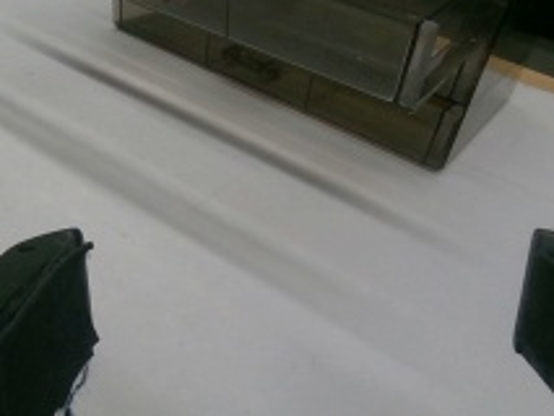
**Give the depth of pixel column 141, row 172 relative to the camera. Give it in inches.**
It's roughly 9.7 inches from the lens.

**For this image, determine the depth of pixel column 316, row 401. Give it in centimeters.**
Roughly 16.7 centimeters from the viewpoint.

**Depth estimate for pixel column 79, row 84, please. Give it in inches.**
About 11.9 inches from the camera.

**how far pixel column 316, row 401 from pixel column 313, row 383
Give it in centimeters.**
It's about 0.7 centimeters.

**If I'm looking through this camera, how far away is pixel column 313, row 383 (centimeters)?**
It's 17.2 centimeters away.

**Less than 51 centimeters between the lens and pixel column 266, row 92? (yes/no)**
yes

